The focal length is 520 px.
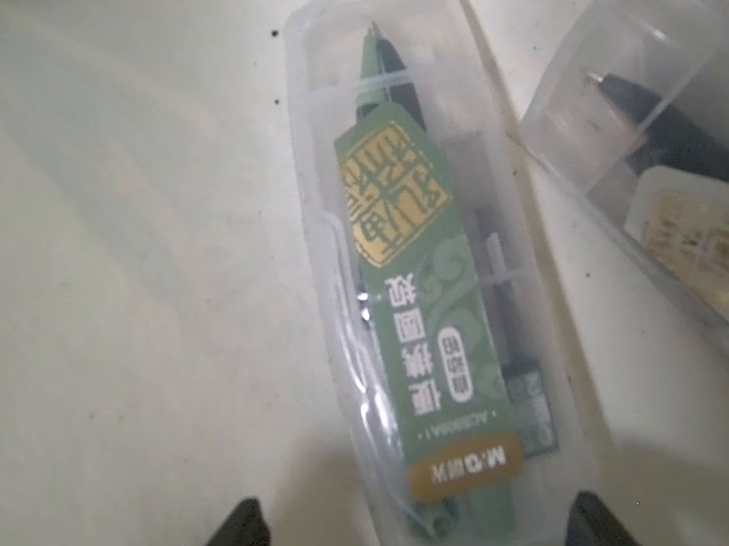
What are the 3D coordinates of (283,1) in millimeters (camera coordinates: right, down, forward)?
(-22, -69, 136)

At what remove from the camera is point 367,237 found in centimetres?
12.3

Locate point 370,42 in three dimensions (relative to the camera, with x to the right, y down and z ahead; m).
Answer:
(0.002, -0.056, 0.130)

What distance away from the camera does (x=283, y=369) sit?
13.3 centimetres

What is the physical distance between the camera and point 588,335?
0.132m

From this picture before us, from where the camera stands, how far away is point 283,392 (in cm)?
13.3

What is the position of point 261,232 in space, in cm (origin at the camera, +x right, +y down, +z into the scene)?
(-2.6, -1.0, 13.4)

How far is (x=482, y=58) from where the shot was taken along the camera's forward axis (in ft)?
0.436

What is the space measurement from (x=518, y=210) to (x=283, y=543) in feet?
0.303

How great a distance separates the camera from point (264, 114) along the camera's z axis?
0.135 metres

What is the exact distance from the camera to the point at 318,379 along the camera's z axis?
132mm

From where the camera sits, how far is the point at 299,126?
13.0 cm

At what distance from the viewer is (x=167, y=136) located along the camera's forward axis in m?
0.133

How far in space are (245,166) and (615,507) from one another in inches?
4.70
